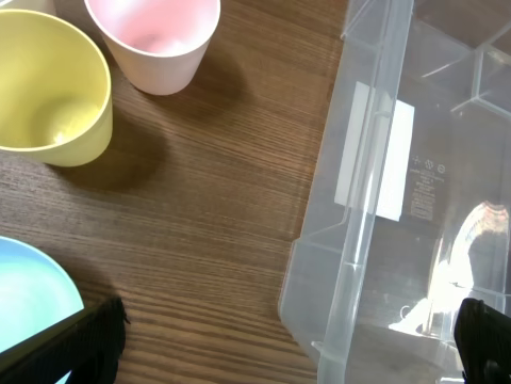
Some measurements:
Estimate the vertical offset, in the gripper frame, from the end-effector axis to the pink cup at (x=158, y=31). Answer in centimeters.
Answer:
6.7cm up
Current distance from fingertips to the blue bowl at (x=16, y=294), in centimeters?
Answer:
22.6cm
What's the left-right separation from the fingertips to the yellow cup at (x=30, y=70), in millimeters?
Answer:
164mm to the left
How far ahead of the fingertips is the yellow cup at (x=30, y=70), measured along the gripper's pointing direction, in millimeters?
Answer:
154mm
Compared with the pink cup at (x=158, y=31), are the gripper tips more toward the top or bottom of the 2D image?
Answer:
bottom
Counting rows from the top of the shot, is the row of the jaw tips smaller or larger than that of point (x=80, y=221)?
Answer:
larger
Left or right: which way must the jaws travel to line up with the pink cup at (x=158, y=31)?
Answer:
left
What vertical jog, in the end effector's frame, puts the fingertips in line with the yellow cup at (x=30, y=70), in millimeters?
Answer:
46mm up
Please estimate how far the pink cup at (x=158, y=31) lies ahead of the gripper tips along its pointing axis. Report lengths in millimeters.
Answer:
234mm
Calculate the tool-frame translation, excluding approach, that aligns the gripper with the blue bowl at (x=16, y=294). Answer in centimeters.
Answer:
18.2cm to the left, then 8.8cm down
